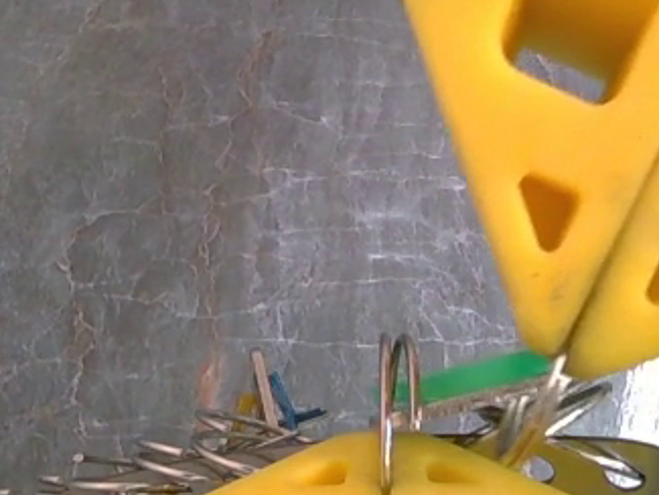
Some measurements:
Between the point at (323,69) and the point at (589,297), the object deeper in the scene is the point at (323,69).
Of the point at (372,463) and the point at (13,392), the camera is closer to the point at (372,463).
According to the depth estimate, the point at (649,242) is 2.4 inches from the camera.
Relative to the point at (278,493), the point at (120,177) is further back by 6.1 inches.
